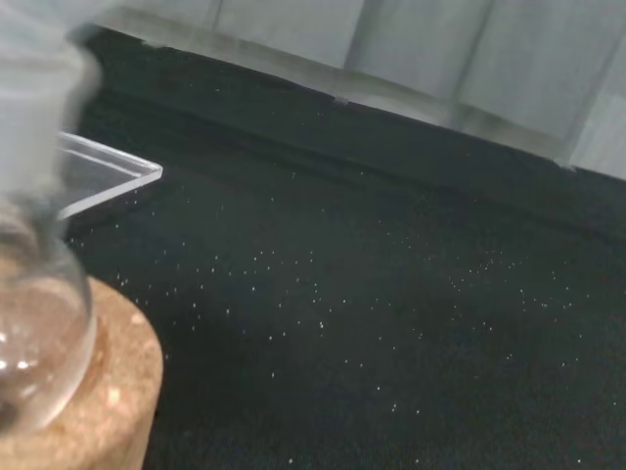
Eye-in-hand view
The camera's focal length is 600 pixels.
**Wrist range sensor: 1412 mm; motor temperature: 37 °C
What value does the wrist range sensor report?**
1412 mm

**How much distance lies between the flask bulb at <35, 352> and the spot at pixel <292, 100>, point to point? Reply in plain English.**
Roughly 58.1 cm.

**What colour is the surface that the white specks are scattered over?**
Black

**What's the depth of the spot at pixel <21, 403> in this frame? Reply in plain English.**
Estimated at 10.4 cm.

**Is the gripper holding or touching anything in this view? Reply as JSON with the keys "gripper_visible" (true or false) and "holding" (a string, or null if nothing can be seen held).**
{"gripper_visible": false, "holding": null}

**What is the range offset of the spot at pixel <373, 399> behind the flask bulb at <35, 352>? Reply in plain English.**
Close to 8.5 cm.

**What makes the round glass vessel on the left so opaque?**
It isn't opaque; the round glass vessel is transparent.

